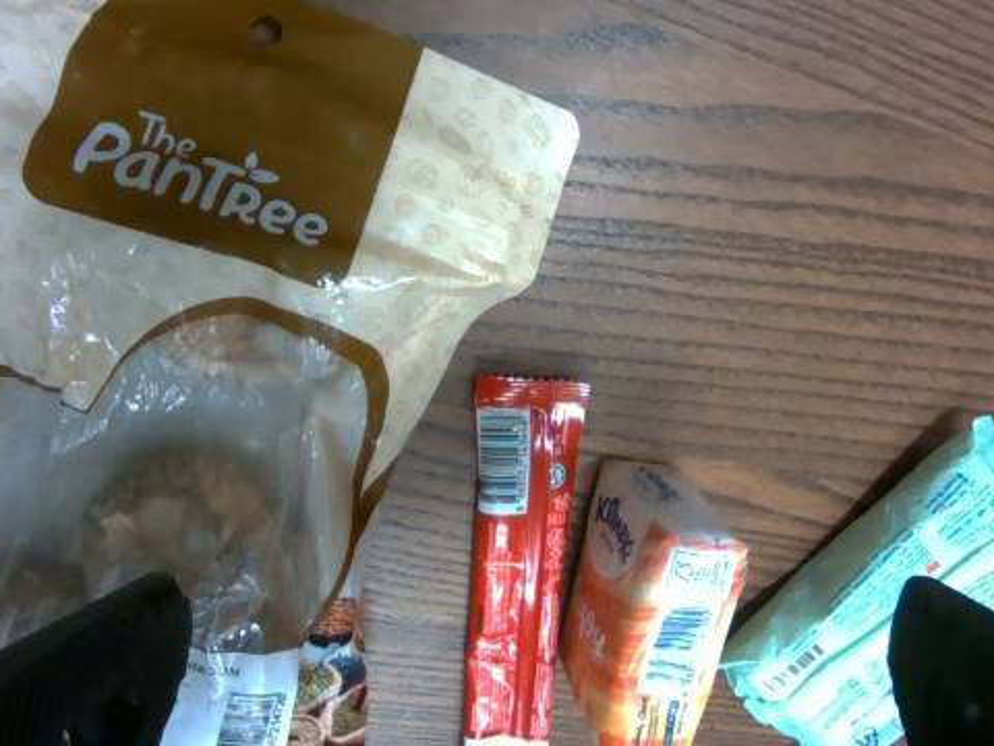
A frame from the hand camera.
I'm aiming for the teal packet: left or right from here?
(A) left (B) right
(B)
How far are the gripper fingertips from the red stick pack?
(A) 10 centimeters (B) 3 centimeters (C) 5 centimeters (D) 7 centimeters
(A)
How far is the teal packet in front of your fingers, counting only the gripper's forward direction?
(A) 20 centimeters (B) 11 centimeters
(B)
